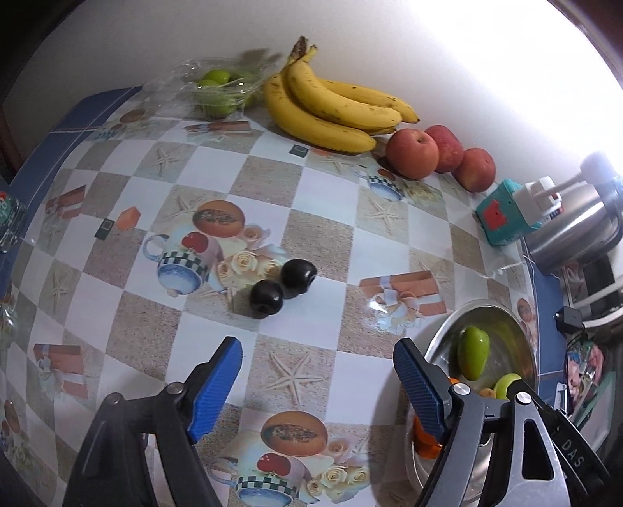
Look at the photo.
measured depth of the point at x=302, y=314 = 0.195 meters.
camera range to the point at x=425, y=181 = 0.301 meters.
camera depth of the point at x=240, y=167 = 0.233 meters.
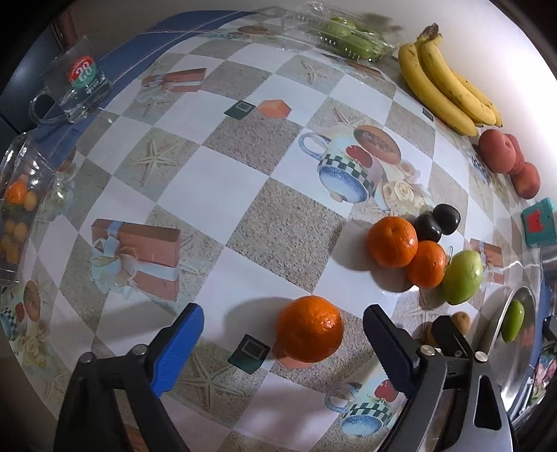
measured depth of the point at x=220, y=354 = 0.124 meters.
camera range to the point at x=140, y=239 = 0.133 meters.
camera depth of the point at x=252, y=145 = 0.158 meters.
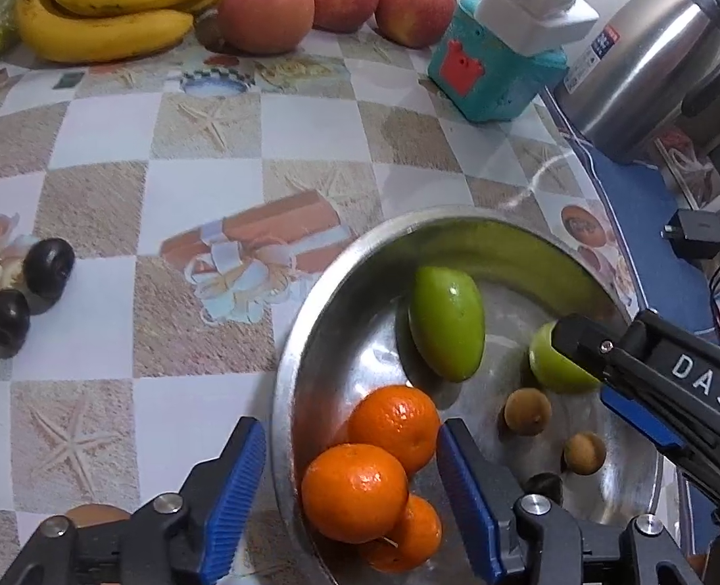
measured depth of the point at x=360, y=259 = 0.172 meters.
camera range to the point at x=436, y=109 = 0.288 meters.
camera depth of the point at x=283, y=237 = 0.202 meters.
